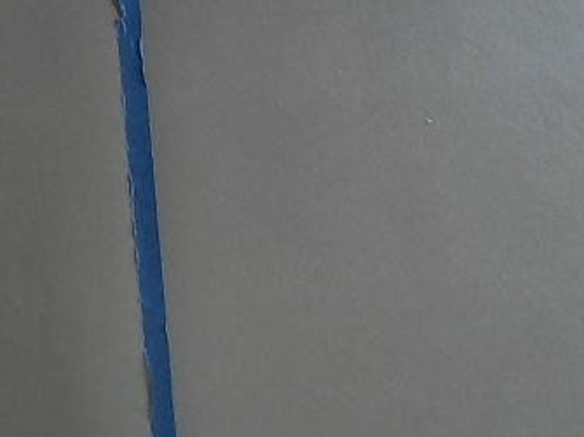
I want to know how far pixel (x=553, y=7) is from the camera.
Estimated at 32.7 cm.

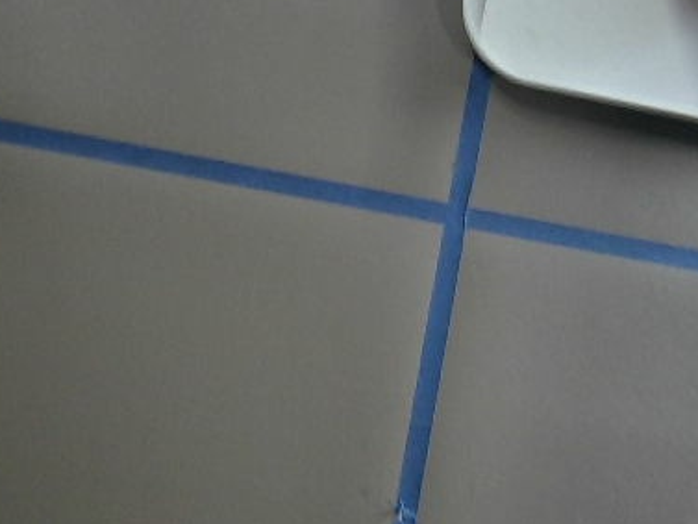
I want to know how far pixel (x=660, y=234) is from the camera.
Estimated at 38.4 cm.

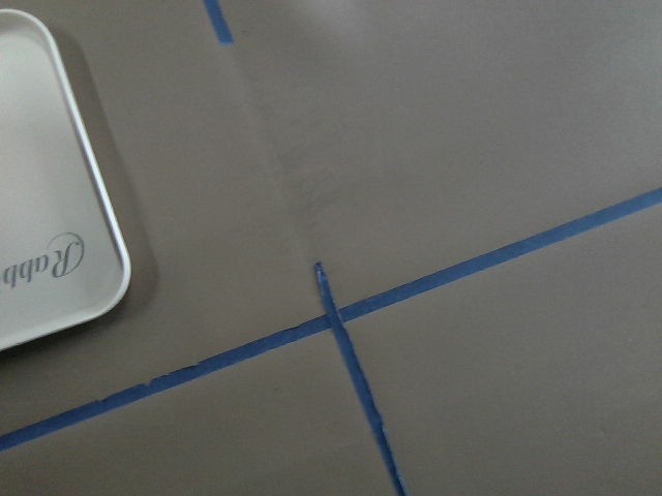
I want to know how far pixel (x=2, y=258) is from the camera.
Estimated at 32.2 cm.

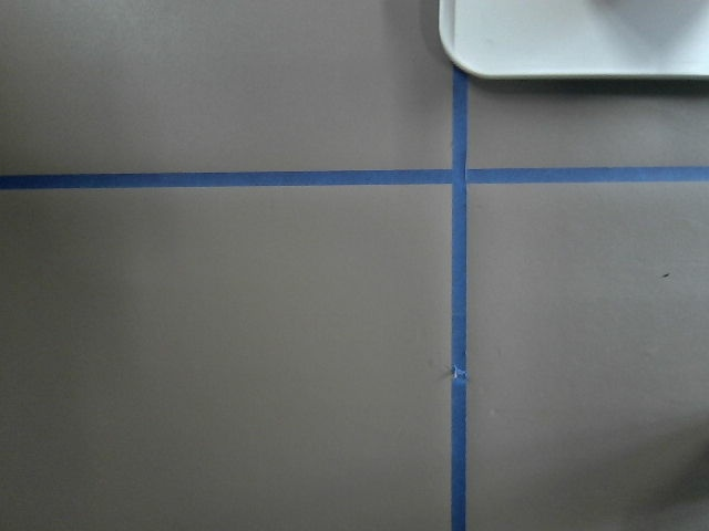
I want to know how far pixel (x=650, y=344) is from the camera.
Estimated at 34.1 cm.

